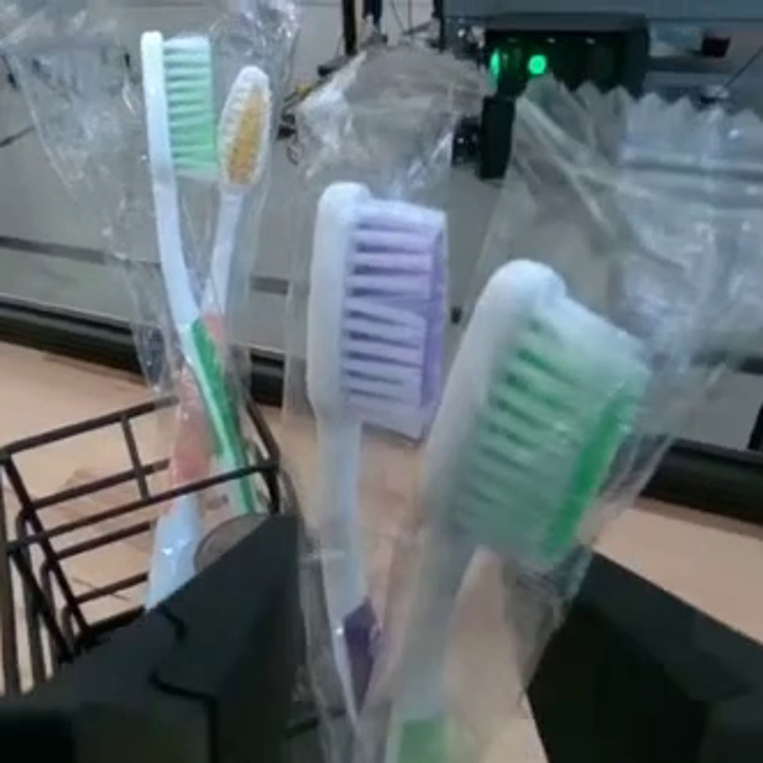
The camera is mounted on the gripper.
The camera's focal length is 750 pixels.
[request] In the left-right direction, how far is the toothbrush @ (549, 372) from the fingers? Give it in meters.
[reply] 0.01 m to the right.
